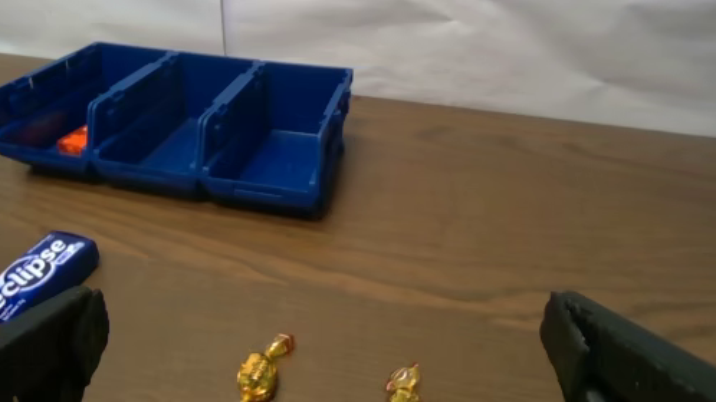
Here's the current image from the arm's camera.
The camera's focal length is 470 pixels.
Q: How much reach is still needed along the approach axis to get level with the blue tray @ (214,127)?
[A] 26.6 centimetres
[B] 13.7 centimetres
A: A
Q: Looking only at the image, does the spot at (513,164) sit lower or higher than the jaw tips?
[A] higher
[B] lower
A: A
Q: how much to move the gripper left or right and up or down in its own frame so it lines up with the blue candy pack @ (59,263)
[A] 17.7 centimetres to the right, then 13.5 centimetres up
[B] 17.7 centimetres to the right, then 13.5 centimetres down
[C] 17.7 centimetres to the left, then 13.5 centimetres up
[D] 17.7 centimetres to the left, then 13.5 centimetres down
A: D
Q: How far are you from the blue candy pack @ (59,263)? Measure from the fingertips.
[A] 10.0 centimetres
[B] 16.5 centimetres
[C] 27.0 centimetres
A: C
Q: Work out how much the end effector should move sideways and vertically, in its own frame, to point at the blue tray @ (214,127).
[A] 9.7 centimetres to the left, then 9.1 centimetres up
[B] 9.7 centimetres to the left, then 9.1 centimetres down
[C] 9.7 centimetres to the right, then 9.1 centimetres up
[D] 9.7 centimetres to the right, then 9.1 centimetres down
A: B
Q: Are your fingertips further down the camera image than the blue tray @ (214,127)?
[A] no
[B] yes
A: B
